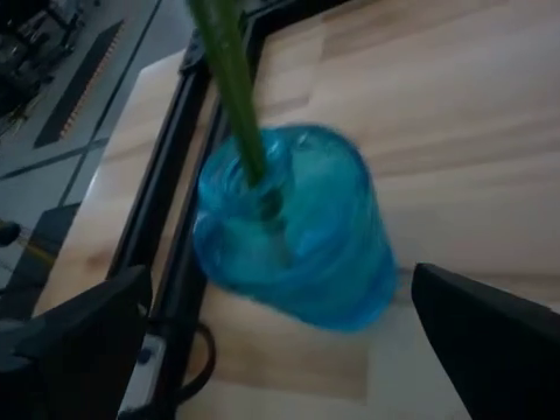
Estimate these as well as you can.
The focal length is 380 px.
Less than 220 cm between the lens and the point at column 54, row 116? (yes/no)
no

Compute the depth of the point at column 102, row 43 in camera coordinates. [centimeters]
325.4 cm

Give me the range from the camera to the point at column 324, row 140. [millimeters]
127 mm

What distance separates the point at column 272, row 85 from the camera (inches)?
11.9 in

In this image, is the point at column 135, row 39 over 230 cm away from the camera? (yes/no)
yes

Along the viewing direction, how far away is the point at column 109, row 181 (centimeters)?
34.9 cm

